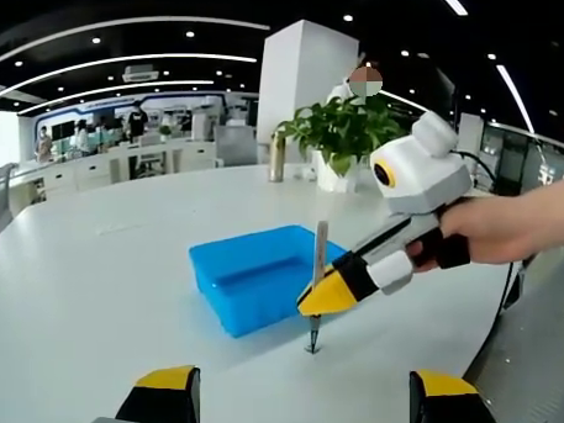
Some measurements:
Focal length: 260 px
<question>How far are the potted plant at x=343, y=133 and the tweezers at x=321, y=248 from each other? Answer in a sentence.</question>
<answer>The estimated distance from the tweezers at x=321, y=248 to the potted plant at x=343, y=133 is 51.3 cm.</answer>
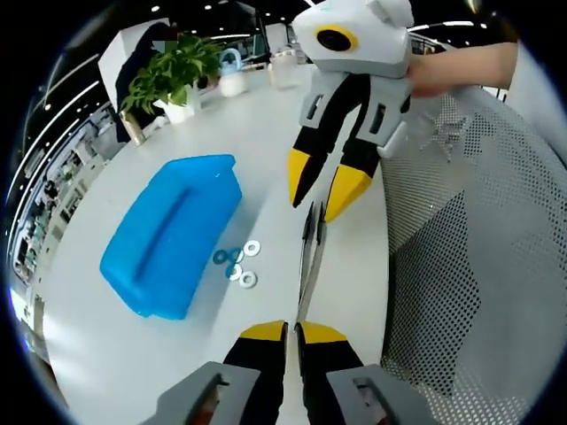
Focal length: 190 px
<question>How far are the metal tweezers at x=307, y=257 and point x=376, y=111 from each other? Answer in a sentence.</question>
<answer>The estimated distance from point x=376, y=111 to the metal tweezers at x=307, y=257 is 13.5 cm.</answer>
